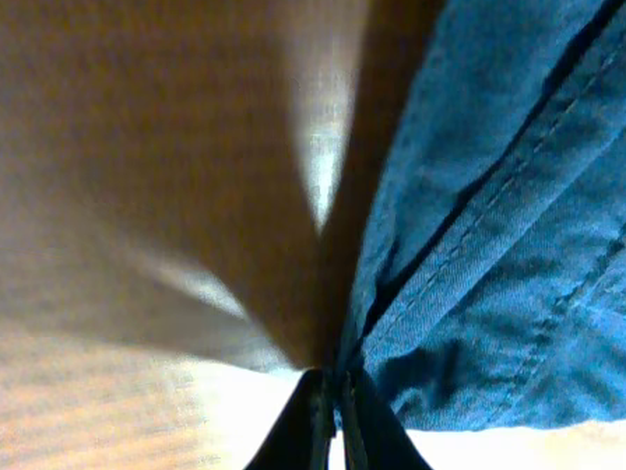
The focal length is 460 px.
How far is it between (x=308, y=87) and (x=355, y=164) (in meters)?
0.015

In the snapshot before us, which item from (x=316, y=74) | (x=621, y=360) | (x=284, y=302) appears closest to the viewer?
(x=316, y=74)

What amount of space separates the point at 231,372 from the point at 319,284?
0.028 meters

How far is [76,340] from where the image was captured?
8.1 centimetres

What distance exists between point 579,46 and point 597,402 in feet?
0.349

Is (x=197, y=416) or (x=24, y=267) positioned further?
(x=197, y=416)

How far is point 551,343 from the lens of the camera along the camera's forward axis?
0.364ft

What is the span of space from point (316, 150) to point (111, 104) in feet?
0.095

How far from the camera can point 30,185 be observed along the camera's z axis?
0.063 meters

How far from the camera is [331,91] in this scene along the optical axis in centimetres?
6.5

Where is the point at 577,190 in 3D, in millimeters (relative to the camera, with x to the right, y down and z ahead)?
(54, -9, 90)

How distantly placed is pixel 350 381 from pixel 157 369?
0.122ft

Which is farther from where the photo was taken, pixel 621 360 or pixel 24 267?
pixel 621 360

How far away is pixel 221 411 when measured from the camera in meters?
0.102

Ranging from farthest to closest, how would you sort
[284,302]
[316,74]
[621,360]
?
[621,360] → [284,302] → [316,74]

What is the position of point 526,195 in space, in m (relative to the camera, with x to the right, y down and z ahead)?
(0.042, -0.008, 0.087)

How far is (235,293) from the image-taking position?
83 mm

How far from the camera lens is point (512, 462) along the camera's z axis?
0.149 meters

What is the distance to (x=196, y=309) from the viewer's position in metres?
0.083

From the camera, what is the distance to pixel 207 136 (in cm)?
6.5

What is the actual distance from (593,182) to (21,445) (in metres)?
0.127

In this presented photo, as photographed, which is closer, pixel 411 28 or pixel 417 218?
pixel 411 28

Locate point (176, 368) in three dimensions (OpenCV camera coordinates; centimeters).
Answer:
(-2.7, 2.6, 9.0)
